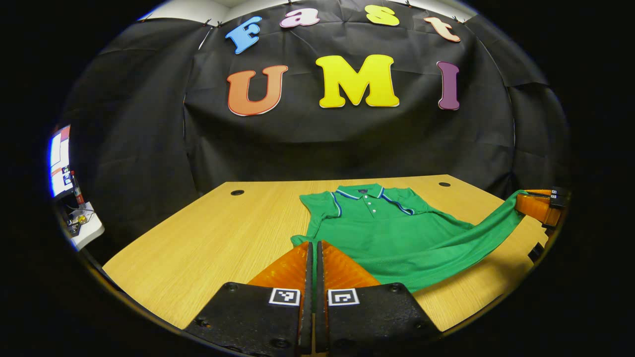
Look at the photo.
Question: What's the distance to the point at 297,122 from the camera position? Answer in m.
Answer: Roughly 0.631 m.

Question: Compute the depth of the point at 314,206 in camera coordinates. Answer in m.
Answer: 0.420 m or so.

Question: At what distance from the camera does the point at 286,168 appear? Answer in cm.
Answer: That's 70.4 cm.

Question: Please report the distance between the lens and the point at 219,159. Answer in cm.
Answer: 68.6 cm or so.

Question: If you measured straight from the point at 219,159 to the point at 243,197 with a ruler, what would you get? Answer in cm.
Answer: Somewhere around 35.6 cm.

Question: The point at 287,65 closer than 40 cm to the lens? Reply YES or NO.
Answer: NO

